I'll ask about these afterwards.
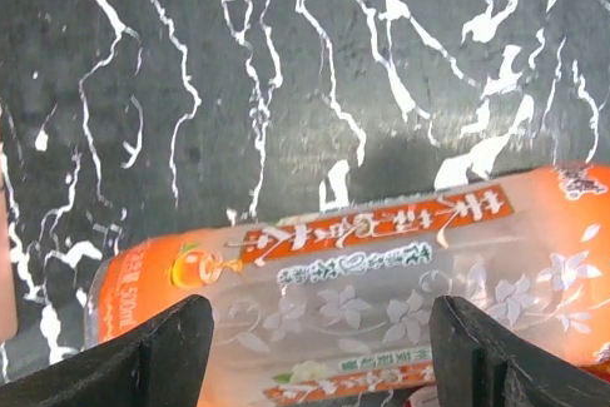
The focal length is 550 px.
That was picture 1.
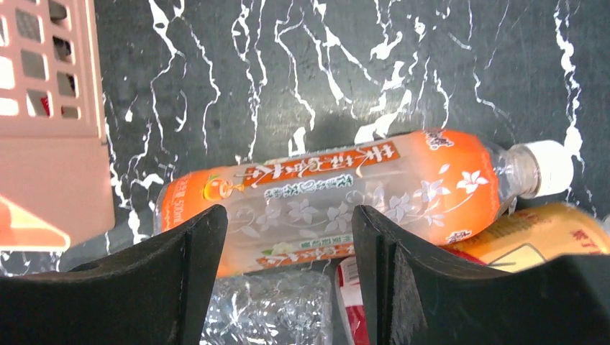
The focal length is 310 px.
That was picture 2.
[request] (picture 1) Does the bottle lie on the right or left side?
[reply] Right.
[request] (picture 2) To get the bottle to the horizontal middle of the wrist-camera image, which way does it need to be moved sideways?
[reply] Left.
